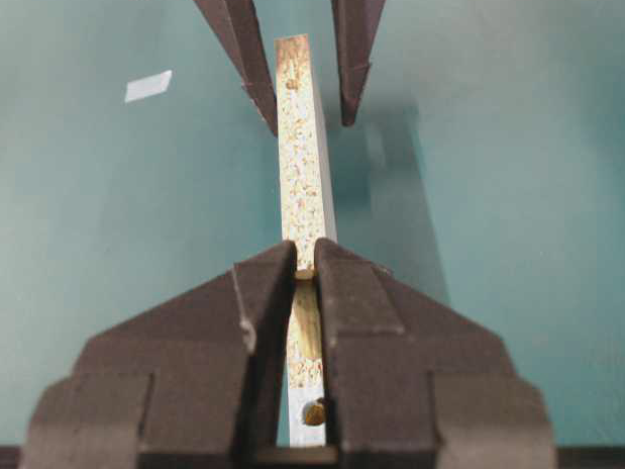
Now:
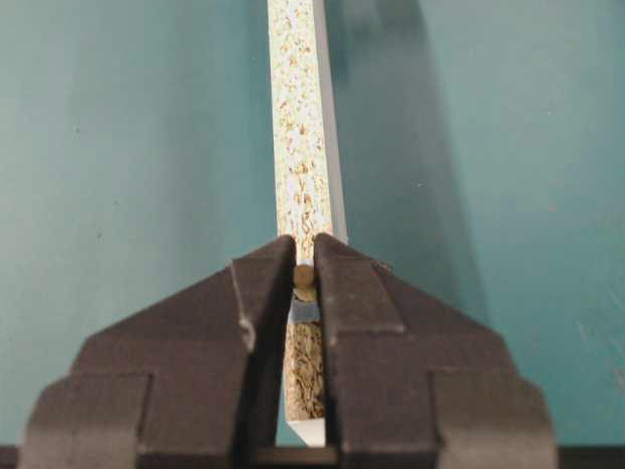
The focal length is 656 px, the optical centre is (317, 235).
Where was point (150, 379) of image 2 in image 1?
on the gripper
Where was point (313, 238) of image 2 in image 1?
moved
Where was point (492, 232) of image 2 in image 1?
hidden
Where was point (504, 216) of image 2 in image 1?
hidden
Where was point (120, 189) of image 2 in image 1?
hidden
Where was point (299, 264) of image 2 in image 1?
moved
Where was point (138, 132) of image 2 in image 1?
hidden
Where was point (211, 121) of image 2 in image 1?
hidden
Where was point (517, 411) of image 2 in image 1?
on the gripper
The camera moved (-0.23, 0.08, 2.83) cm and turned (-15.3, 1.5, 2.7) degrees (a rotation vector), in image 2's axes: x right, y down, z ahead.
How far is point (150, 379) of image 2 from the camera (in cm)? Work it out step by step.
In image 1: it moves with the camera, so can't triangulate
Depth by eye ≈ 8.2 cm
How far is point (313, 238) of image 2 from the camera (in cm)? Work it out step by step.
In image 1: it moved, so can't triangulate
Depth by eye ≈ 15.9 cm
